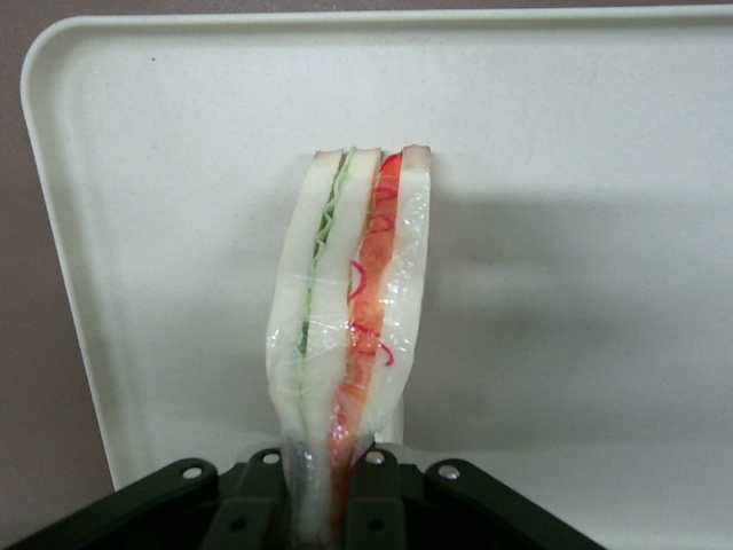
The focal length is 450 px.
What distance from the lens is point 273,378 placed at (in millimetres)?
127

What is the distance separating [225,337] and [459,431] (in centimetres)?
13.1

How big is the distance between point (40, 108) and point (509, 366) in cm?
24.1

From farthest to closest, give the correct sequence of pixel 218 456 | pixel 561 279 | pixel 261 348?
pixel 218 456 → pixel 261 348 → pixel 561 279

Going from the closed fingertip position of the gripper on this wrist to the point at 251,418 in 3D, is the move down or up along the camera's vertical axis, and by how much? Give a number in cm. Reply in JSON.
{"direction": "down", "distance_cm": 2.2}

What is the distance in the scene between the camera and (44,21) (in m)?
0.185

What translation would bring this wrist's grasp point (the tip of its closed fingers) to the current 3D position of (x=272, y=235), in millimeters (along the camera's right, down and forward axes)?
(-33, -73, 41)

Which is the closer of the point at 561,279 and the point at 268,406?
the point at 561,279

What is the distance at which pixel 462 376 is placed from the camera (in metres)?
0.222

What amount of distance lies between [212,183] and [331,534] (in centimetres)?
15.3

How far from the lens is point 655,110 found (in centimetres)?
17.7

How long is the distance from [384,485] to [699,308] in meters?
0.179

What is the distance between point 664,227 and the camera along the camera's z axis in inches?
7.52

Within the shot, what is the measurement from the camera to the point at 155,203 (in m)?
0.204

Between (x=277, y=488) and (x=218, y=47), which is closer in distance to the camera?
(x=277, y=488)

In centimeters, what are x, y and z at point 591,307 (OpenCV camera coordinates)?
(10.3, 1.2, 20.5)

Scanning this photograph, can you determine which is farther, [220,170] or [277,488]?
[220,170]

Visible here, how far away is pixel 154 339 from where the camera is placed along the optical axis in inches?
8.97

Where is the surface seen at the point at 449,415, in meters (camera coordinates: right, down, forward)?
(0.041, 0.069, 0.230)

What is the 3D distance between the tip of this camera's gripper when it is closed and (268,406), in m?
0.085

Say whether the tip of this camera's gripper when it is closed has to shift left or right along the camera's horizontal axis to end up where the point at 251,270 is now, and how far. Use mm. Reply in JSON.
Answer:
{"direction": "left", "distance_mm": 44}

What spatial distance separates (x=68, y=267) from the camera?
21.1 centimetres

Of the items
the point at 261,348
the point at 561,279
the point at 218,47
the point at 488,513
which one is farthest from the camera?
the point at 261,348

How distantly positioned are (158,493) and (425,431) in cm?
15.6

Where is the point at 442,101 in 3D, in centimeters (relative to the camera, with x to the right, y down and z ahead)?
(3.0, -7.3, 18.1)

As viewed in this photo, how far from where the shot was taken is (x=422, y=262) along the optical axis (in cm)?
14.3

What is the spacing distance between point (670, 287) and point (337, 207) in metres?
0.155
